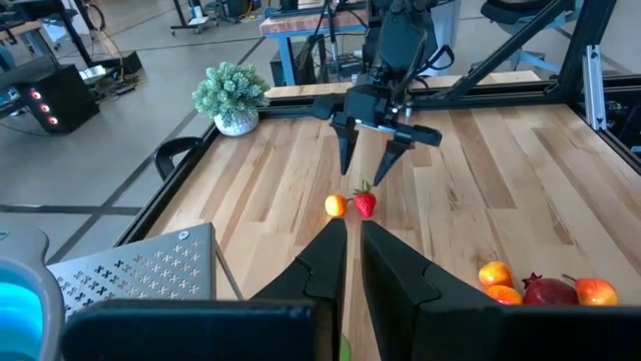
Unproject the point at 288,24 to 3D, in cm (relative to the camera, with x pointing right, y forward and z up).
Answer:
(-16.6, 160.3, 78.5)

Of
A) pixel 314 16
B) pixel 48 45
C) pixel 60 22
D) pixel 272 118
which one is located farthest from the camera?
pixel 60 22

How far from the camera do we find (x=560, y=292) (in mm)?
302

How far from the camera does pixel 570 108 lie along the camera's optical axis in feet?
2.062

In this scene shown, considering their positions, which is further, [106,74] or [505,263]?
[106,74]

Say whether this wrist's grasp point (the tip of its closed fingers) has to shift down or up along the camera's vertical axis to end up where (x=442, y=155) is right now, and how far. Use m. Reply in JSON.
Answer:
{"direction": "up", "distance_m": 0.066}

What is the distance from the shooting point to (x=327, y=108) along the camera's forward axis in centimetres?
46.2

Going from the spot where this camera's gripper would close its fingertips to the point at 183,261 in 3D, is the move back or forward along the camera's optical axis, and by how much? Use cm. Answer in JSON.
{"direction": "forward", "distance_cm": 15.3}

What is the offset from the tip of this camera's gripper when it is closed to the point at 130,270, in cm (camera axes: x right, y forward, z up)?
(-16.5, 15.1, -5.2)

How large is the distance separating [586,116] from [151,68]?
4.918 meters

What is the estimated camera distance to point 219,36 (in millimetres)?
5264

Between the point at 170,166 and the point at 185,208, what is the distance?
5.69 inches

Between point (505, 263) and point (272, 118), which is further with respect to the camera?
point (272, 118)

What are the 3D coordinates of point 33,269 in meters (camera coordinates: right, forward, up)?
(-0.148, 0.165, -0.044)

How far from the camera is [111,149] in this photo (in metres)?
2.702

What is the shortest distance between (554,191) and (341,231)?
0.490 metres

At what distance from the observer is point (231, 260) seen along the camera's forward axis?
0.436 meters

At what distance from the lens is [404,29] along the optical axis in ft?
1.203

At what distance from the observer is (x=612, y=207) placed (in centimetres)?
42.4

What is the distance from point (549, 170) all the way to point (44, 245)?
0.600 meters

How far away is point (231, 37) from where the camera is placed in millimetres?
5129

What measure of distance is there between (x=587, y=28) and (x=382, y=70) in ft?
1.401

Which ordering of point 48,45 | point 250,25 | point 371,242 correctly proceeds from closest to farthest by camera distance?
point 371,242, point 48,45, point 250,25

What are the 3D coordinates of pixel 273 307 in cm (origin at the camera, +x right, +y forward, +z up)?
(-0.5, 3.5, -1.4)

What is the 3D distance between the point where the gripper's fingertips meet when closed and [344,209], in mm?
364

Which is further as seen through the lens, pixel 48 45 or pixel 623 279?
pixel 48 45

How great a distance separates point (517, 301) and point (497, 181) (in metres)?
0.226
